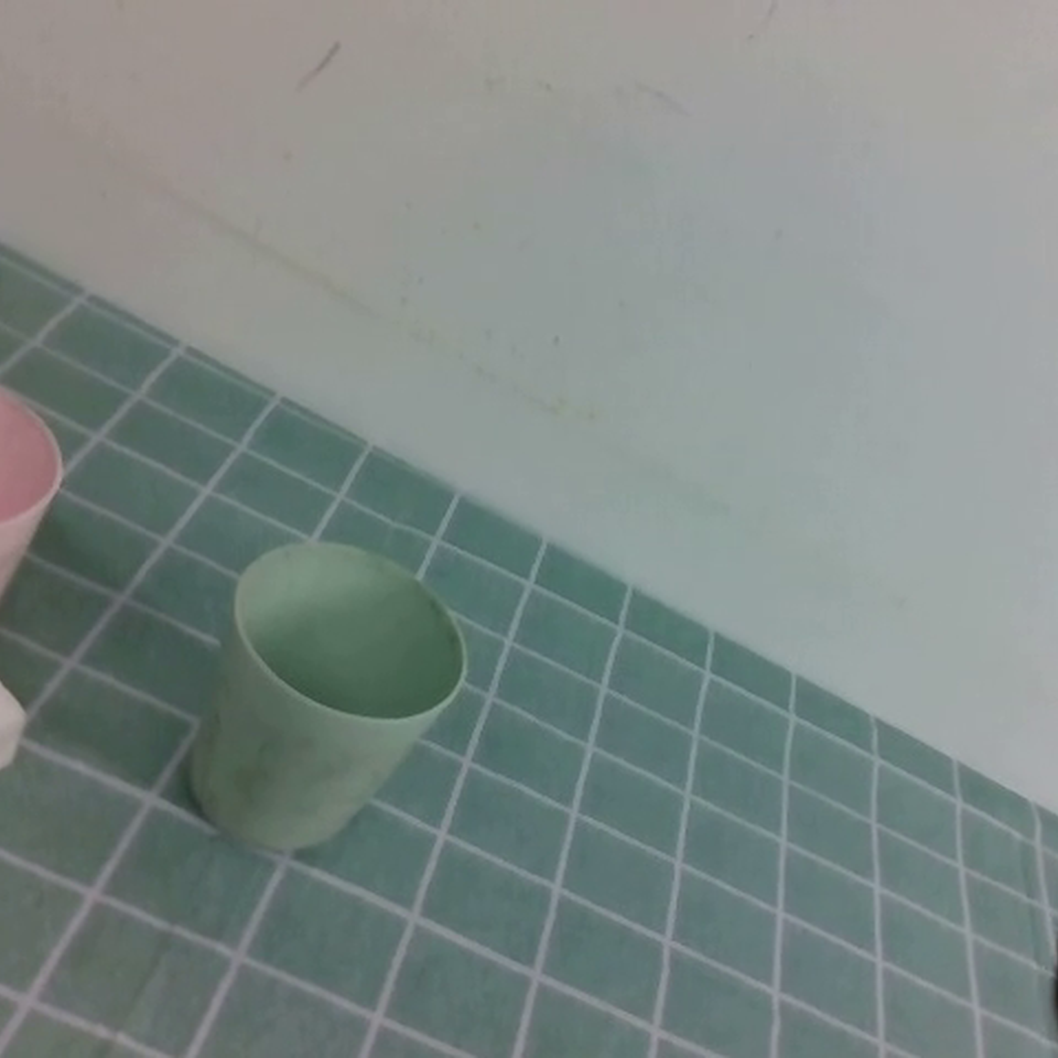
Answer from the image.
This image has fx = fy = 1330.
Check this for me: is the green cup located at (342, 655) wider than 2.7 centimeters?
yes
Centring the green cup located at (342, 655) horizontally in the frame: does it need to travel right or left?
right
